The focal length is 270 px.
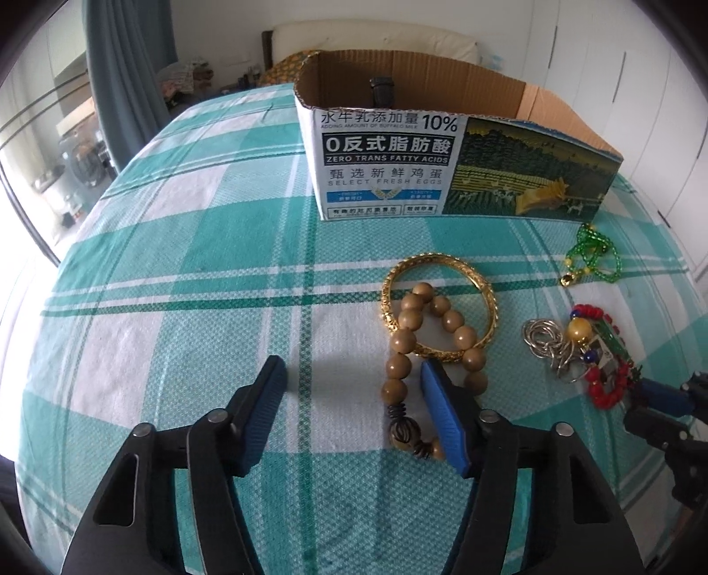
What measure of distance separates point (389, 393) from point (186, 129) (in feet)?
1.588

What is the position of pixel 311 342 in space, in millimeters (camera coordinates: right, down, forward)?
(-19, 24, 132)

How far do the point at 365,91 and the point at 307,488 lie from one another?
359mm

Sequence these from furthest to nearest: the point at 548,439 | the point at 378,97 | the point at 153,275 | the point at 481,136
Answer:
the point at 378,97 > the point at 153,275 > the point at 481,136 > the point at 548,439

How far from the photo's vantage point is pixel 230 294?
14.8 cm

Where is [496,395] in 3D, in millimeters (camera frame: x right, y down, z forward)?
(71, 50, 113)

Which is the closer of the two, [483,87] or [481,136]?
[481,136]

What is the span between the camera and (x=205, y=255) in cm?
16.6

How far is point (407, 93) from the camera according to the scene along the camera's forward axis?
0.260 metres

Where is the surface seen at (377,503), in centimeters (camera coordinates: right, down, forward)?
(1.1, 8.7, 8.8)

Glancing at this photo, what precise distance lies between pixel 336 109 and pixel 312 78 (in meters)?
0.159

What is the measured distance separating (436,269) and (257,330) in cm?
10.7

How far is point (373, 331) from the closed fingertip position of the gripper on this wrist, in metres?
0.020

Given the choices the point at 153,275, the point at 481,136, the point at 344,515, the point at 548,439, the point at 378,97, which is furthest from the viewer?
the point at 378,97

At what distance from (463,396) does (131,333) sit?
0.603 ft

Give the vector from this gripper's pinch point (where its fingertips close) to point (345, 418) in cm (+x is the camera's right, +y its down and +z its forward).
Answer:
(-0.2, 2.0, -2.0)

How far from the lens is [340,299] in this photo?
5.74 inches

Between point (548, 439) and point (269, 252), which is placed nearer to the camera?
point (548, 439)

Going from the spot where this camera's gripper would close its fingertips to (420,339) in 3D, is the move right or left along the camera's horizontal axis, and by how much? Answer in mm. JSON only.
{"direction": "right", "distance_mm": 34}

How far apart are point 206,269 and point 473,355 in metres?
0.161

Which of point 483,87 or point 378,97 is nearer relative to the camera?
point 378,97

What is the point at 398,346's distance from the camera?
0.386ft

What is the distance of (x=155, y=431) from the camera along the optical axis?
61mm

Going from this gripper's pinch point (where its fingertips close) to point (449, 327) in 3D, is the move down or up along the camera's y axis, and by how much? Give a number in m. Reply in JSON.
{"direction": "up", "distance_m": 0.018}

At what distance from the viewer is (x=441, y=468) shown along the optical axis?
0.314ft

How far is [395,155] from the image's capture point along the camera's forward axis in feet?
0.469

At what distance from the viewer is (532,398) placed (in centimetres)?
11.0
